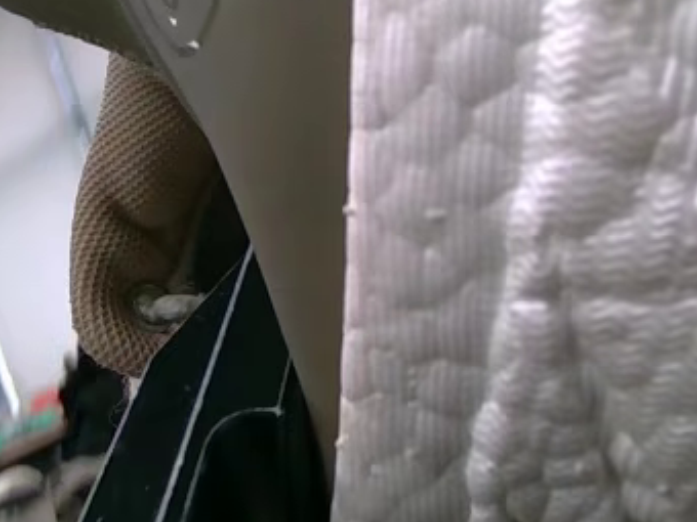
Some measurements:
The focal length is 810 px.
estimated depth of the spot at pixel [195, 31]:
6.9 cm
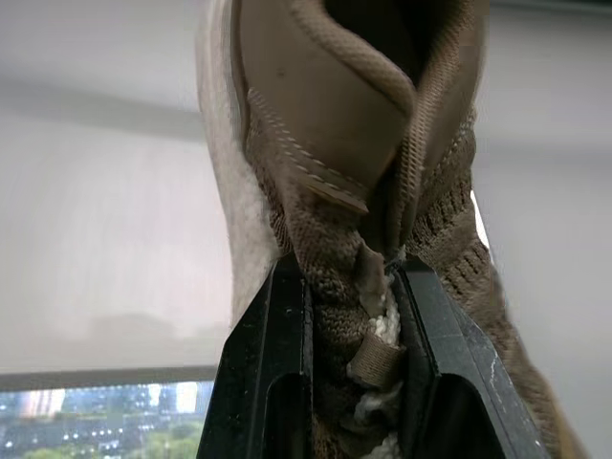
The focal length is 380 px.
estimated depth of the spot at pixel [477, 354]:
6.4 cm
